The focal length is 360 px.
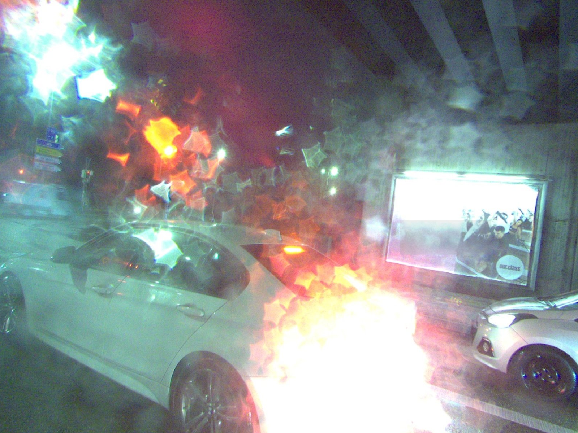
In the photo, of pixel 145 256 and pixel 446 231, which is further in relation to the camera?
pixel 446 231

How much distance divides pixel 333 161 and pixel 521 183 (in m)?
27.2

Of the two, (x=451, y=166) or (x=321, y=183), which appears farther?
(x=321, y=183)

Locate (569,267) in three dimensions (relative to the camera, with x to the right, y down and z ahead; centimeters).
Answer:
(695, 122, 886)

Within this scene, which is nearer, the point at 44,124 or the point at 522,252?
the point at 522,252

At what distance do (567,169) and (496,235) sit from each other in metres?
2.21

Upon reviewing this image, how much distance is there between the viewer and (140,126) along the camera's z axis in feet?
228

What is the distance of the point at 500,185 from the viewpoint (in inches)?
376

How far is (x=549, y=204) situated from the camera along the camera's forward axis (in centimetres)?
907

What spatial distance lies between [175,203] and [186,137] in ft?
176

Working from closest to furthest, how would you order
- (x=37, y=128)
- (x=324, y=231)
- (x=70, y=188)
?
(x=324, y=231)
(x=37, y=128)
(x=70, y=188)

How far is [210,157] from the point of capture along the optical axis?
7436 cm

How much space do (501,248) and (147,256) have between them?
9.06 metres

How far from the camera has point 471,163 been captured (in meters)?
10.0

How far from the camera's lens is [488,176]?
926 cm

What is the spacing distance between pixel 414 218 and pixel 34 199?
1857 cm

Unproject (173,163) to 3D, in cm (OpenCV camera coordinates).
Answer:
(-398, -174, 1224)

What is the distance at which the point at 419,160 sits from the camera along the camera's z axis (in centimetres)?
1068

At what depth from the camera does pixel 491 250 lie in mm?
9534

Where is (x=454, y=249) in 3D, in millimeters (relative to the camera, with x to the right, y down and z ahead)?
(4631, 897, 9981)

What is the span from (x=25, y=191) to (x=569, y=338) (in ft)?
71.4

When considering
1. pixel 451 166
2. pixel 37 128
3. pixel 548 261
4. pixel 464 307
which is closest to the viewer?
pixel 464 307

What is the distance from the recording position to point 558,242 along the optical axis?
898 cm
